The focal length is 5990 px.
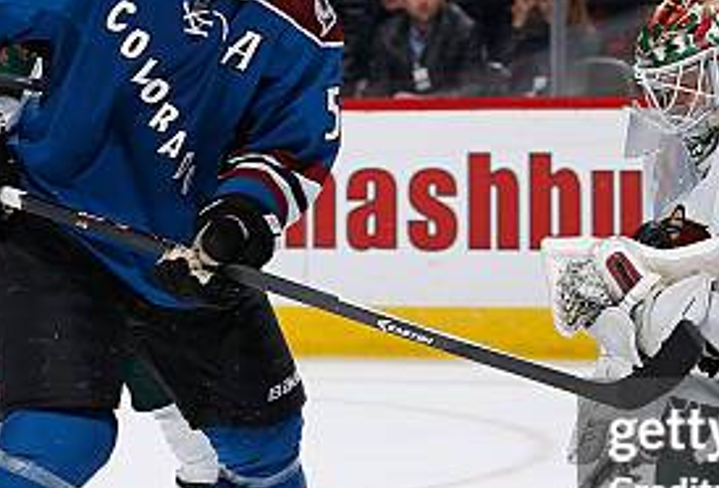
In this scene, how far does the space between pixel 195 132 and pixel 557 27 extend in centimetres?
950

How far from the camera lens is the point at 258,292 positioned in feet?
24.9

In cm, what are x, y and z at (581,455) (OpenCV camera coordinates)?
(29, 28, 784)

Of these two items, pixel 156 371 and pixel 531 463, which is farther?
pixel 531 463

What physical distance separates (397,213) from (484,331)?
0.41 meters

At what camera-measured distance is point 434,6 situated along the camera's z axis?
17.2 m

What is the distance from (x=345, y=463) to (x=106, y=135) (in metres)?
5.10

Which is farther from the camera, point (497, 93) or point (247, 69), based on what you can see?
point (497, 93)

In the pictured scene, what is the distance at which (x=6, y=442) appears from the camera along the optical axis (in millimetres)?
7153

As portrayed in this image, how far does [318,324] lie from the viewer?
16595 millimetres

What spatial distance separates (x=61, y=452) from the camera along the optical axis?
7125 mm

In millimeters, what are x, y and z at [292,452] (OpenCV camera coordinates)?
(-87, 270, 7758)

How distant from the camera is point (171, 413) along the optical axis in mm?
8268

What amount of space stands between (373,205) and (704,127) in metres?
9.15

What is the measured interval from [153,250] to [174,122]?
0.21 metres

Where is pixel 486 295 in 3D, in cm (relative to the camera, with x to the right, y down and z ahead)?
(35, 14, 1645)

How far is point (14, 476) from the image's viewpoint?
7.09 metres

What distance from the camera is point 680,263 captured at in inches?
282

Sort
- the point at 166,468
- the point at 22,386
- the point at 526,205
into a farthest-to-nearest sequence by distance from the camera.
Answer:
the point at 526,205 → the point at 166,468 → the point at 22,386

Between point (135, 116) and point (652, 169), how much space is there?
754 mm

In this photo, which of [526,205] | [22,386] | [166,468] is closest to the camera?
[22,386]

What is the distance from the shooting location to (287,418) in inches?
303

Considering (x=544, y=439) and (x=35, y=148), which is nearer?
(x=35, y=148)
